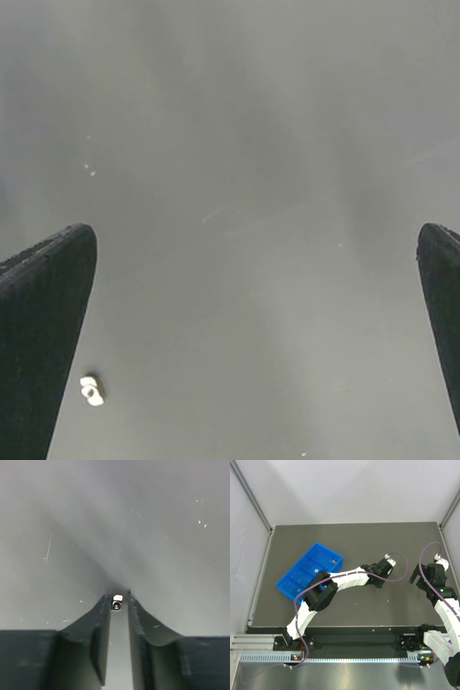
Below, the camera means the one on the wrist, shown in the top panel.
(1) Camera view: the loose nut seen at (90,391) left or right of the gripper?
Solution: left
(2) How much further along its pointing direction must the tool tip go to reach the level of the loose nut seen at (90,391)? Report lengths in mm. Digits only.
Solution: 11
